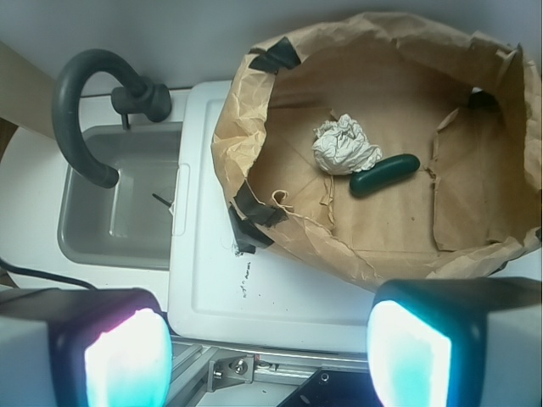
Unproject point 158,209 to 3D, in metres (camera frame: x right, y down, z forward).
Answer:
(-0.132, 0.002, 0.368)

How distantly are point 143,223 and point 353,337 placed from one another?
28.3 cm

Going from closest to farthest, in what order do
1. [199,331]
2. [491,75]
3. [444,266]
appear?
[444,266] → [491,75] → [199,331]

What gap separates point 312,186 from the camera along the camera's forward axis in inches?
11.11

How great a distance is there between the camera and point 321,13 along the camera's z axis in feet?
0.739

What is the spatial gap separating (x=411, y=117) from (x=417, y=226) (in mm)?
113

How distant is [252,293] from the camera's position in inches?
10.74

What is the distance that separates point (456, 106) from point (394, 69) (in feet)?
0.259

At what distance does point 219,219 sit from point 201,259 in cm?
4.5

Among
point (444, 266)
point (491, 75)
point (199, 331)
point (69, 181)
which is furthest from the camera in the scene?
point (69, 181)

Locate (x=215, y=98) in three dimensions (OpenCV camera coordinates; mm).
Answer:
(-49, -124, 316)

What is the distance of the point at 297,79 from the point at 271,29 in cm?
5.2

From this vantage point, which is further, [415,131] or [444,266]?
[415,131]

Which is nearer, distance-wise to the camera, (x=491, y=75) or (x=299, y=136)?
(x=491, y=75)

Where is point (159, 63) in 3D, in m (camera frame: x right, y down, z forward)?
(-0.109, -0.159, 0.300)

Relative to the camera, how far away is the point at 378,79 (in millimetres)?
274

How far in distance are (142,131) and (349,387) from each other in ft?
1.152

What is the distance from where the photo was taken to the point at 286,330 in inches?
10.30

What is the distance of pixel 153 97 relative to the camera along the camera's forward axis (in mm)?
312

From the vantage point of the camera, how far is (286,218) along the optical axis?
0.534 feet

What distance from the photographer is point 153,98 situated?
313 millimetres

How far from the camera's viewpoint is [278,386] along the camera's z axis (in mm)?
264

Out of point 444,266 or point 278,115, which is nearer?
point 444,266
